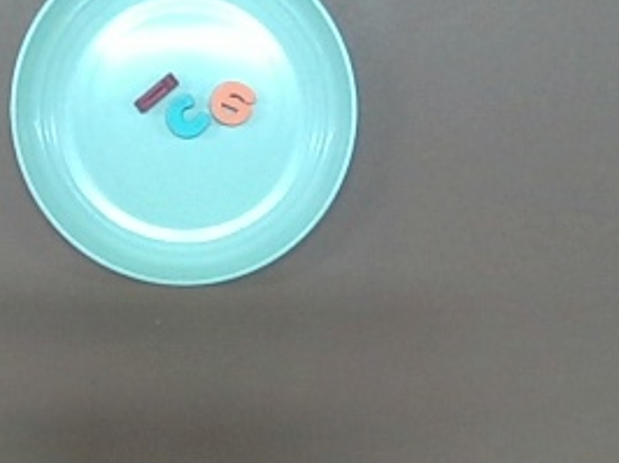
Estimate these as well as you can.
<question>Please determine how far apart the point at [324, 322] and the point at [452, 450] are. In centimetres, please.</question>
<answer>11.9cm</answer>
<question>What is the distance between the camera and the point at [22, 245]? In centimetres, please.</question>
<answer>53.1cm</answer>
<question>The green plate @ [68, 196]: less than 90cm from camera?</question>
<answer>yes</answer>
<question>i need the depth for the point at [366, 424]
In centimetres, please.</question>
<answer>57.5cm</answer>
